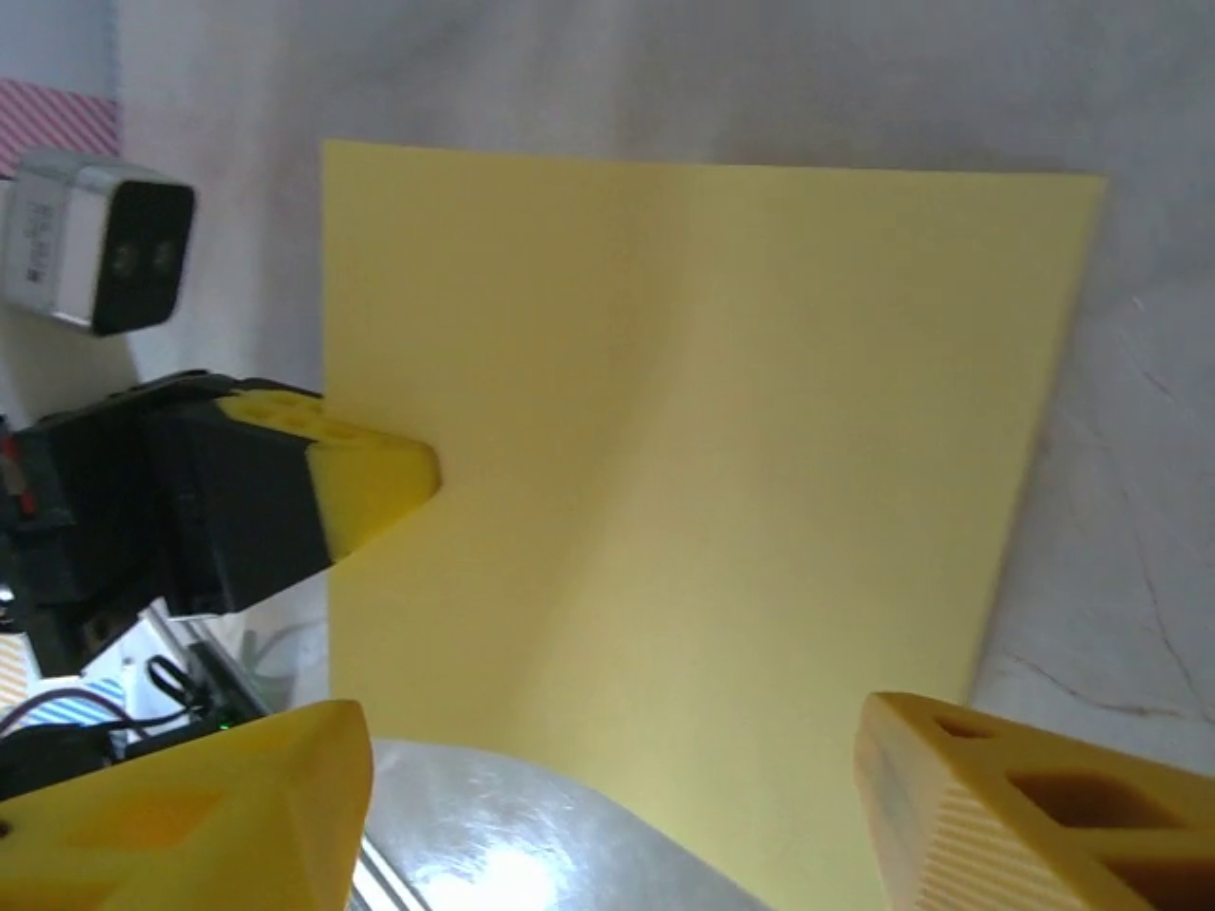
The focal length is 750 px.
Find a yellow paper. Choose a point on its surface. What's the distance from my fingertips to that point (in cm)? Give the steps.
Where the fingertips would meet: pixel (610, 739), depth ≈ 9.3 cm
Yellow paper: pixel (728, 403), depth ≈ 19.5 cm
Forward = object depth − fingertip depth = 19.5 − 9.3 = 10.2 cm
Right of the fingertips ≈ 3.2 cm
Down from the fingertips ≈ -4.9 cm
Straight-line distance = √(forward² + right² + down²) = √(10.2² + 3.2² + (-4.9)²) = 11.8 cm
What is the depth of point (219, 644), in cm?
50.4
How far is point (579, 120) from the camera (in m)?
0.220
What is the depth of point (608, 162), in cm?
21.2
